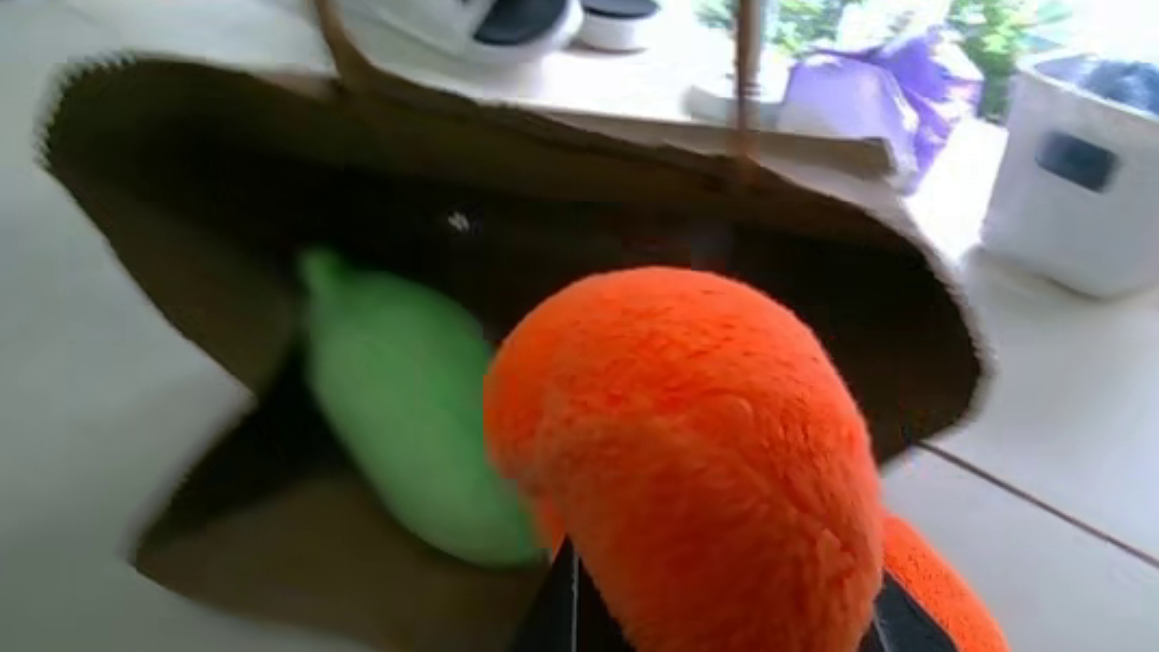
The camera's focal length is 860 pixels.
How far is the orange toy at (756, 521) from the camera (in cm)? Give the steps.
True size ≈ 2.3 cm
Edge pixels: (612, 611), (870, 451)
Size in pixels = sqrt((870 - 612)^2 + (611 - 451)^2) = 304 px
Distance from the camera = focal length * true size / size in pixels = 860 * 2.3 / 304 = 6.5 cm
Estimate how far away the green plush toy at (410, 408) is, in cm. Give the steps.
True size ≈ 7.5 cm
Edge pixels: (377, 272), (445, 550)
Size in pixels = sqrt((445 - 377)^2 + (550 - 272)^2) = 286 px
Distance from the camera = focal length * true size / size in pixels = 860 * 7.5 / 286 = 22.6 cm
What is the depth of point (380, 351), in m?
0.214
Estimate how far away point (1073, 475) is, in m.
0.309
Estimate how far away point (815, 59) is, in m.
0.480
